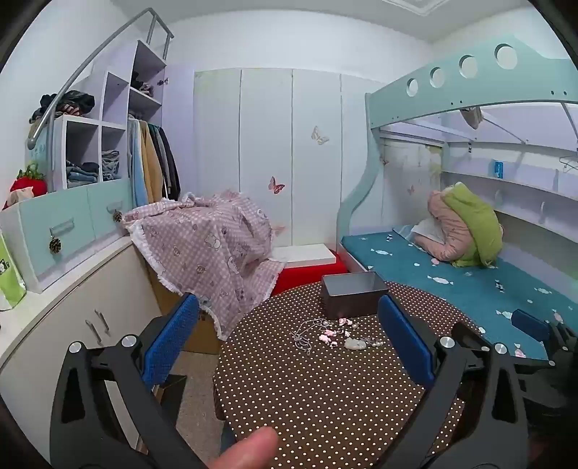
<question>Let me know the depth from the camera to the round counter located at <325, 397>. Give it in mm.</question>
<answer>Approx. 269 millimetres</answer>
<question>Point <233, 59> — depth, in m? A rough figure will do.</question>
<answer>Approx. 1.30 metres</answer>
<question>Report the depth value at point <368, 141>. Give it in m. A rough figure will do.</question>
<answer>Approx. 1.62 metres</answer>
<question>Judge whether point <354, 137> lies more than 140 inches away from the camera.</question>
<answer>No</answer>
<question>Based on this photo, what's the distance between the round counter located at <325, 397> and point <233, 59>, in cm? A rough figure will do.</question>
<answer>Approx. 197 centimetres</answer>
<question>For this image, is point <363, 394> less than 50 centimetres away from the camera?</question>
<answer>Yes</answer>
